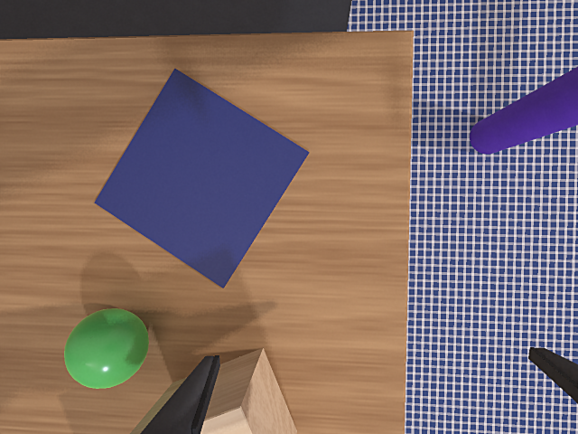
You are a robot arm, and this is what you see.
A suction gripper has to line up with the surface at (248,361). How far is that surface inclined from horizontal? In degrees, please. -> 90
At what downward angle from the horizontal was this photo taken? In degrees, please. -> 86
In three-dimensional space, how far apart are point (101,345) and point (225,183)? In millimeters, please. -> 110
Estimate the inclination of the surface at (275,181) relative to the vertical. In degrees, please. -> 90
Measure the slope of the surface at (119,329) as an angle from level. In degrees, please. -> 62
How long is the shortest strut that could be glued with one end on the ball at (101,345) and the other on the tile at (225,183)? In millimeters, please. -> 40
